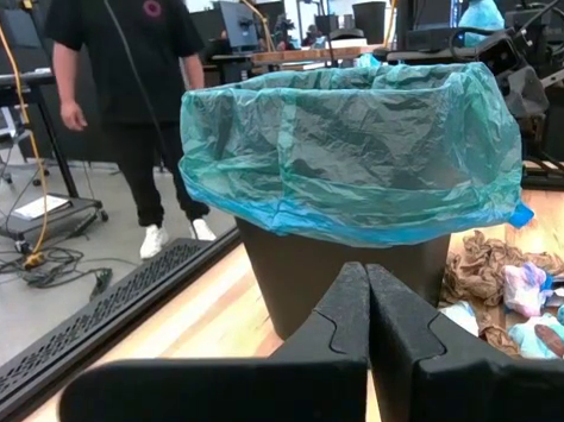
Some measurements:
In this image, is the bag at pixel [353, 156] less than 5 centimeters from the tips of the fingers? No
